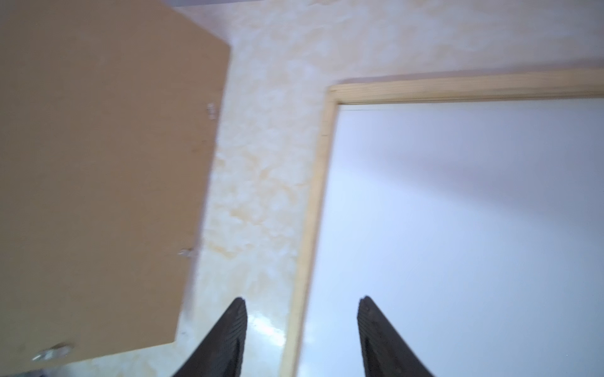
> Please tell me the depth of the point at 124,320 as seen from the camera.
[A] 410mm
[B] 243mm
B
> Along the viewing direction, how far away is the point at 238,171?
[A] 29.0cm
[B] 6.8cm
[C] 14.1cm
A
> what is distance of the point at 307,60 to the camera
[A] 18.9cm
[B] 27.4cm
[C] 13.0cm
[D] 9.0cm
B
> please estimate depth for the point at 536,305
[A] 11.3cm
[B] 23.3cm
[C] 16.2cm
C
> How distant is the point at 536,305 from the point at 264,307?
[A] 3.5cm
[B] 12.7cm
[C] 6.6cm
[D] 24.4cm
D
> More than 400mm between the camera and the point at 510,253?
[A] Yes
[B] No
B
